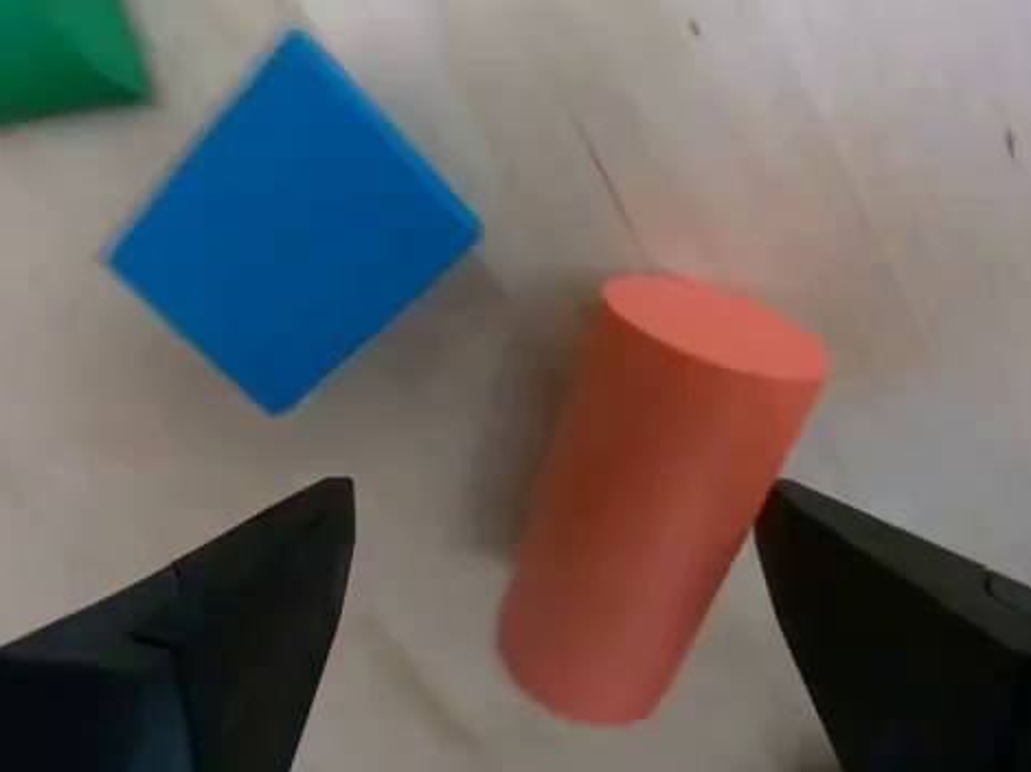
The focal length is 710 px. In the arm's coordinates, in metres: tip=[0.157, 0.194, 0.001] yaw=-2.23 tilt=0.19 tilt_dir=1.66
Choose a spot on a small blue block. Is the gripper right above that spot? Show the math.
Small blue block: pixel (306, 224)
Spot straight below the gripper: (556, 500)
Offset right in the picture ≈ -0.029 m
Offset up in the picture ≈ 0.046 m
Picture right, in the arm's axes = (cos(yaw), sin(yaw)) = (cos(-2.23), sin(-2.23)) = (-0.612, -0.790)
Picture up, in the arm's axes = (-sin(yaw), cos(yaw)) = (0.790, -0.612)
Move = offset right * picture right + offset up * picture up = -0.029 * (-0.612, -0.790) + 0.046 * (0.790, -0.612) = (0.054, -0.005) m
Target = tip + move = (0.157, 0.194) + (0.054, -0.005) = (0.211, 0.189) m
Distance to move = sqrt(0.054^2 + (-0.005)^2) = 0.054 m
Lined up (within 0.02 m)? 0.054 >= 0.02, so no
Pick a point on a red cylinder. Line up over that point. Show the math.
Red cylinder: pixel (692, 400)
Spot straight below the gripper: (556, 500)
Offset right in the picture ≈ 0.014 m
Offset up in the picture ≈ 0.031 m
Picture right, in the arm's axes = (cos(yaw), sin(yaw)) = (cos(-2.23), sin(-2.23)) = (-0.612, -0.790)
Picture up, in the arm's axes = (-sin(yaw), cos(yaw)) = (0.790, -0.612)
Move = offset right * picture right + offset up * picture up = 0.014 * (-0.612, -0.790) + 0.031 * (0.790, -0.612) = (0.016, -0.030) m
Target = tip + move = (0.157, 0.194) + (0.016, -0.030) = (0.173, 0.164) m
Distance to move = sqrt(0.016^2 + (-0.030)^2) = 0.034 m
Lined up before moving (within 0.02 m)? 0.034 >= 0.02, so no
